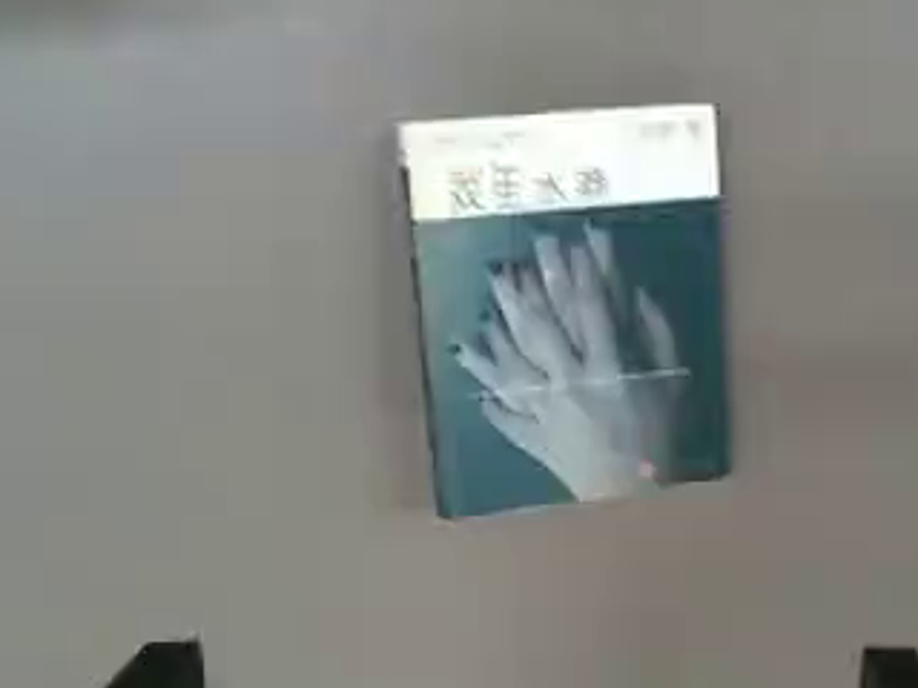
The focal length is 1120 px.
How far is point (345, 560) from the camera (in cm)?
64.5
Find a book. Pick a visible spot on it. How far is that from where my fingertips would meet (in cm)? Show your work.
Where the fingertips would meet: pixel (540, 663), depth: about 15.6 cm
Book: pixel (566, 227), depth: about 58.9 cm
Forward = object depth - fingertip depth = 58.9 - 15.6 = 43.3 cm
Right of the fingertips: about -0.9 cm
Down from the fingertips: about -9.0 cm
Total distance = sqrt(forward^2 + right^2 + down^2) = sqrt(43.3^2 + (-0.9)^2 + (-9.0)^2) = 44.2 cm
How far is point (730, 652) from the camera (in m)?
0.662
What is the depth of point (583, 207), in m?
0.588
